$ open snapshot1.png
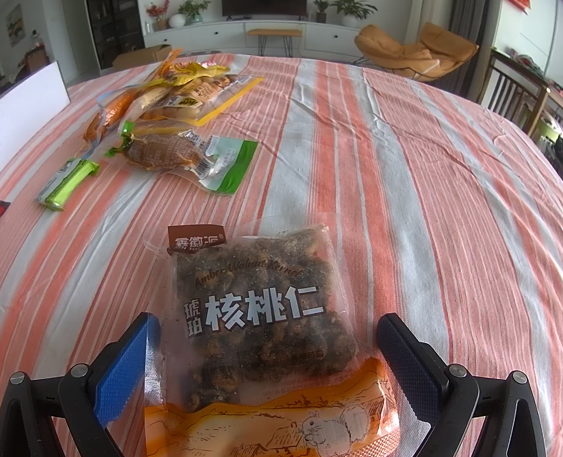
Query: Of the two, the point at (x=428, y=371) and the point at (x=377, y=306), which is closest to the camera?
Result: That's the point at (x=428, y=371).
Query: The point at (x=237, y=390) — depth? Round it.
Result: It's roughly 8 cm from the lens.
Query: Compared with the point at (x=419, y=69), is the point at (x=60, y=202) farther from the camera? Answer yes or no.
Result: no
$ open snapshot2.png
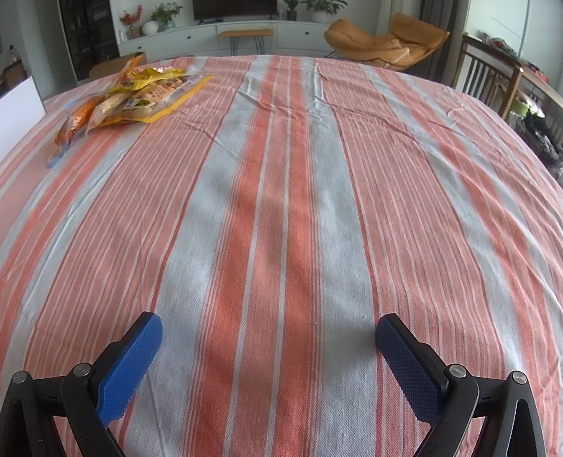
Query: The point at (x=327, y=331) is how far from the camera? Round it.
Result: Estimated at 11 cm.
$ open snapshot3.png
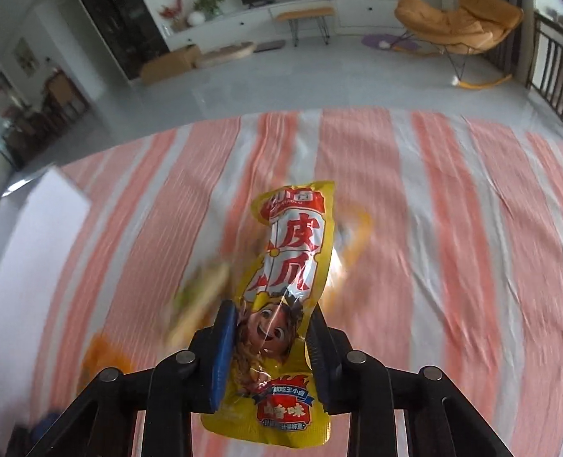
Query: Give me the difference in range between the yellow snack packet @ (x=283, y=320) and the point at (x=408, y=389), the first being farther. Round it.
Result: 5 cm more distance.
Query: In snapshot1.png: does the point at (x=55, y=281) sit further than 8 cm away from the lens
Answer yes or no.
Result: yes
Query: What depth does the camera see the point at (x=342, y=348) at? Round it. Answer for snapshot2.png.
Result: Maybe 10 cm.
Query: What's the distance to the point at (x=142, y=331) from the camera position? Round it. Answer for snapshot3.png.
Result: 20 cm or so.
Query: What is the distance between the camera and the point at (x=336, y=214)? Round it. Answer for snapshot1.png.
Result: Depth: 16 cm.
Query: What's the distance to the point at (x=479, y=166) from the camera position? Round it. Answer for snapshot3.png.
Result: The depth is 21 cm.
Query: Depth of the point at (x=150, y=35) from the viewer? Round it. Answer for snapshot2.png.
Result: I'd say 195 cm.
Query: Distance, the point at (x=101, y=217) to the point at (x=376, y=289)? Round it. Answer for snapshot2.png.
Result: About 18 cm apart.
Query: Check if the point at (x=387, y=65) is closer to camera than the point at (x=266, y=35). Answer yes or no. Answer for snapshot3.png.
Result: yes
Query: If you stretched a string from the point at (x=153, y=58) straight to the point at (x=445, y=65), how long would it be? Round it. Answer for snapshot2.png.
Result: It comes to 296 cm.
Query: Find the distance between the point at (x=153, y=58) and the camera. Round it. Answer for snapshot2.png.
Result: It's about 216 cm away.
